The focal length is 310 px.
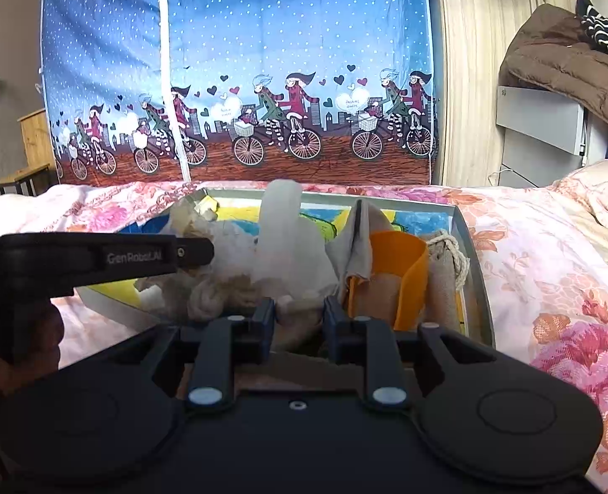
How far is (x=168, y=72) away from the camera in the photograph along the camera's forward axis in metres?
0.84

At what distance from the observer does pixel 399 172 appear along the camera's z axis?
97.5 centimetres

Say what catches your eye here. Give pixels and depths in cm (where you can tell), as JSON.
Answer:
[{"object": "bedspread", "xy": [553, 272], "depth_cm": 23.7}, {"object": "grey cloth", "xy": [354, 247]}, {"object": "wooden stool", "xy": [26, 175]}]

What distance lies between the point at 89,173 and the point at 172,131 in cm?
47.3

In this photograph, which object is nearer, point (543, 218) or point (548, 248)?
point (548, 248)

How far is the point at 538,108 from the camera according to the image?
587mm

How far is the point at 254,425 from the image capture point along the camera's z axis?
0.170ft

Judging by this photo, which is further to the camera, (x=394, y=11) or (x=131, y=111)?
(x=131, y=111)

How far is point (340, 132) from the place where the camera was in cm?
91.3

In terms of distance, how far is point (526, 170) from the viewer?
0.75 metres

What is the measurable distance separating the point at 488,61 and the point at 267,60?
70.6 centimetres

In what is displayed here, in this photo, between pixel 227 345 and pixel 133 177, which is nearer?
pixel 227 345

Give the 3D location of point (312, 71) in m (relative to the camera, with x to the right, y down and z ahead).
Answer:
(0.024, -0.515, 0.824)

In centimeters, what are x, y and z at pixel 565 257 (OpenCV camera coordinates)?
(28.8, 1.1, 25.7)

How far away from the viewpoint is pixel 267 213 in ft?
0.58

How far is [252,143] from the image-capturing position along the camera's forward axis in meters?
0.94

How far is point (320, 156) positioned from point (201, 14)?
24.01 inches

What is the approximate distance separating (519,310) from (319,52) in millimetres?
866
